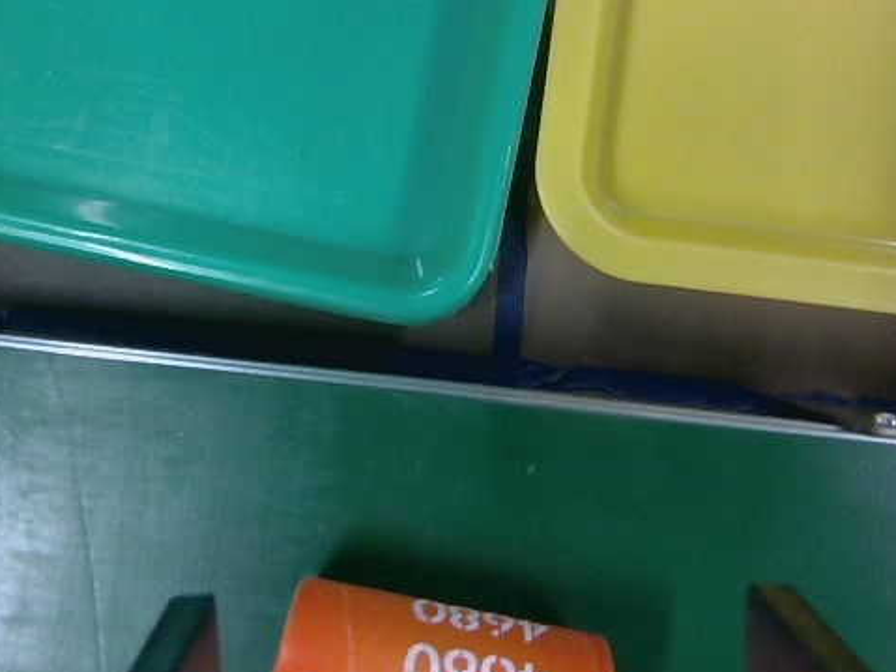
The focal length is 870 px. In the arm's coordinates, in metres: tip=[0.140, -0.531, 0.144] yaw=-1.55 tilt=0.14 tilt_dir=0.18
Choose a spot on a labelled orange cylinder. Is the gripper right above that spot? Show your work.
Labelled orange cylinder: pixel (376, 669)
Spot straight below the gripper: (463, 514)
Offset right in the picture ≈ -0.022 m
Offset up in the picture ≈ -0.029 m
Picture right, in the arm's axes = (cos(yaw), sin(yaw)) = (cos(-1.55), sin(-1.55)) = (0.021, -1.000)
Picture up, in the arm's axes = (-sin(yaw), cos(yaw)) = (1.000, 0.021)
Move = offset right × picture right + offset up × picture up = -0.022 × (0.021, -1.000) + (-0.029) × (1.000, 0.021) = (-0.029, 0.021) m
Target = tip + move = (0.140, -0.531) + (-0.029, 0.021) = (0.111, -0.510) m
Distance to move = √((-0.029)² + 0.021²) = 0.036 m
Lined up (within 0.02 m)? 0.036 ≥ 0.02, so no
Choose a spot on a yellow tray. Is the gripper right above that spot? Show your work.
Yellow tray: pixel (775, 122)
Spot straight below the gripper: (463, 514)
Offset right in the picture ≈ 0.111 m
Offset up in the picture ≈ 0.118 m
Picture right, in the arm's axes = (cos(yaw), sin(yaw)) = (cos(-1.55), sin(-1.55)) = (0.021, -1.000)
Picture up, in the arm's axes = (-sin(yaw), cos(yaw)) = (1.000, 0.021)
Move = offset right × picture right + offset up × picture up = 0.111 × (0.021, -1.000) + 0.118 × (1.000, 0.021) = (0.120, -0.109) m
Target = tip + move = (0.140, -0.531) + (0.120, -0.109) = (0.260, -0.640) m
Distance to move = √(0.120² + (-0.109)²) = 0.162 m
Lined up (within 0.02 m)? 0.162 ≥ 0.02, so no
